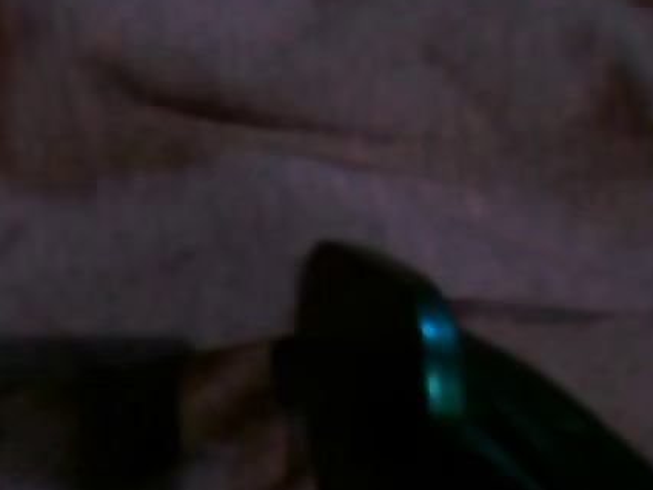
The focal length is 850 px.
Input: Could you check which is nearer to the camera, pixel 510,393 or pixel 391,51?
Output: pixel 510,393
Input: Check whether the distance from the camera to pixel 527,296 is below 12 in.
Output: Yes.
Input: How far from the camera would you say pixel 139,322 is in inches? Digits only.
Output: 5.2
